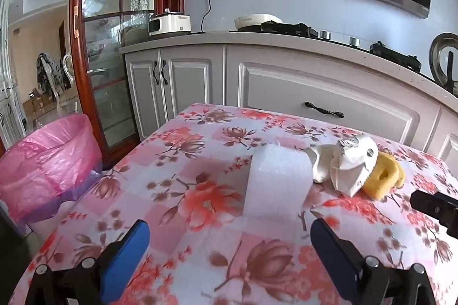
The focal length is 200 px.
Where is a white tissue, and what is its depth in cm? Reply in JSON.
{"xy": [279, 184], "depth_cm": 17.7}
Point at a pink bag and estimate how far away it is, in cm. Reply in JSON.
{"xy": [66, 147], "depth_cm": 19.8}
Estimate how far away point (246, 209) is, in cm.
20.6
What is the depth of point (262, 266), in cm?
16.7
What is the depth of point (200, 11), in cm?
107.8
